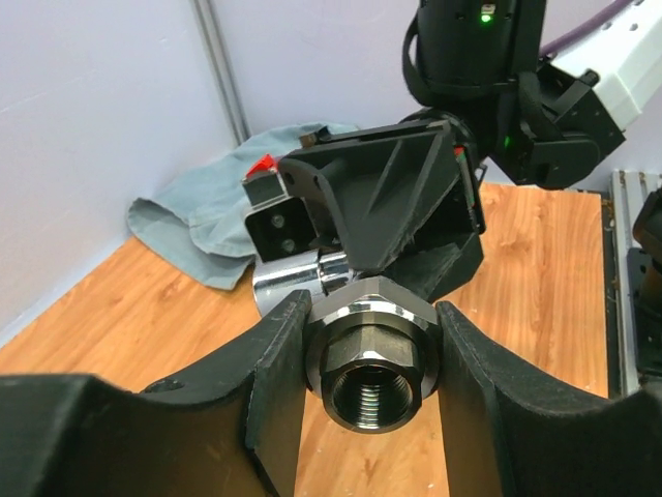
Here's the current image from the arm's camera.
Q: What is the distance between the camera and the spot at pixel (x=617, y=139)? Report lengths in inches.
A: 11.1 in.
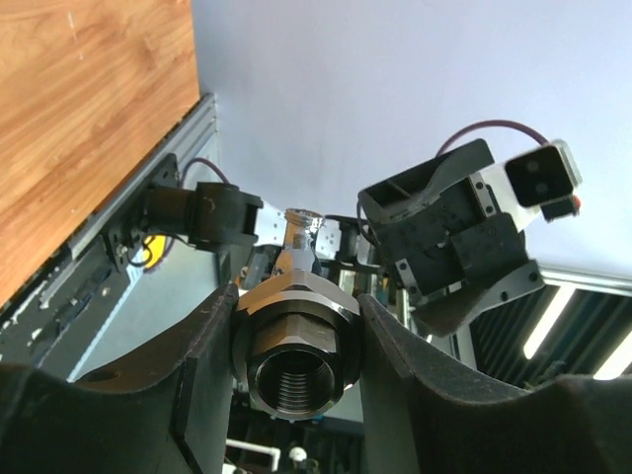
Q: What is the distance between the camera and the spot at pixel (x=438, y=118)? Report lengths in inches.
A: 29.7 in.
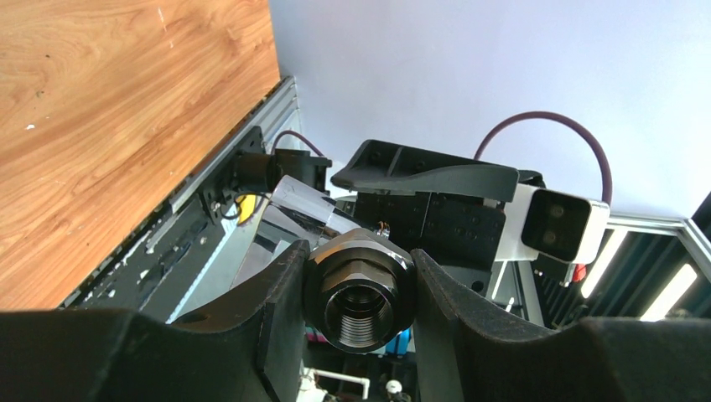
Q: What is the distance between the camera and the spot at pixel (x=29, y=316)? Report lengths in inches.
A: 1.3 in.
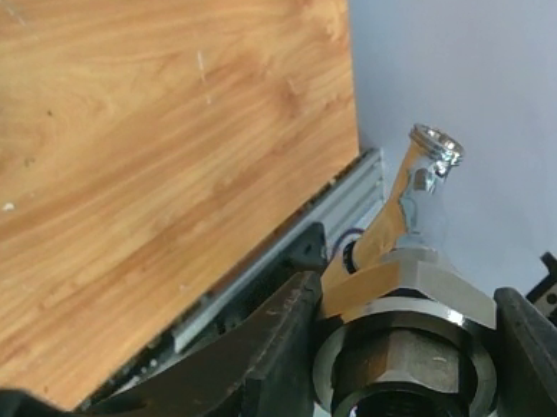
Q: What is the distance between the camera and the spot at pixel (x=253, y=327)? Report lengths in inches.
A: 4.2 in.
